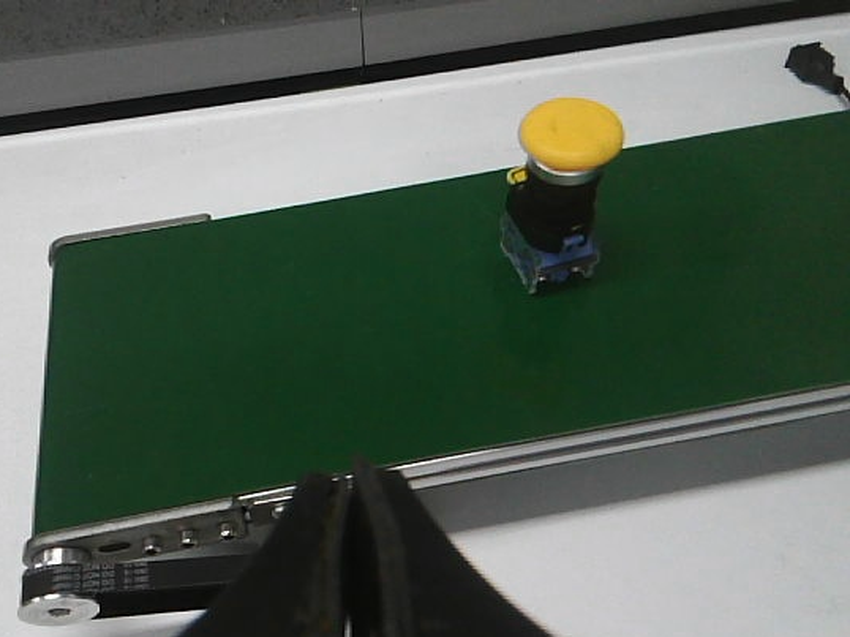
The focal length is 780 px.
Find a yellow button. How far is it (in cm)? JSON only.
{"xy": [571, 133], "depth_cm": 28.5}
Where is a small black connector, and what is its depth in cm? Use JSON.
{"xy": [812, 64], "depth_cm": 50.3}
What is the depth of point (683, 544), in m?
0.339
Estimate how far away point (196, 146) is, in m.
0.523
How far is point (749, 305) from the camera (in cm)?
32.7
